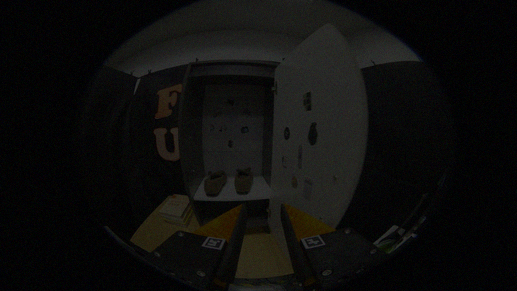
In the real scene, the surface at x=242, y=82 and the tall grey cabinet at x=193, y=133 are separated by 33.9 cm, point to point.
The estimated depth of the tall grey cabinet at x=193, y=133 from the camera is 50.8 cm.
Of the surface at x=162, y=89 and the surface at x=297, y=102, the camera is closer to the surface at x=297, y=102.
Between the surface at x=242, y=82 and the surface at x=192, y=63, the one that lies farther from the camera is the surface at x=242, y=82.
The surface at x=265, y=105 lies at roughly 67.3 cm from the camera.
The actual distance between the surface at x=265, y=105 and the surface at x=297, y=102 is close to 43.8 cm.
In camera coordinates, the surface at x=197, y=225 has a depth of 52.7 cm.
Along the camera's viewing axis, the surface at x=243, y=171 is 61.1 cm out.
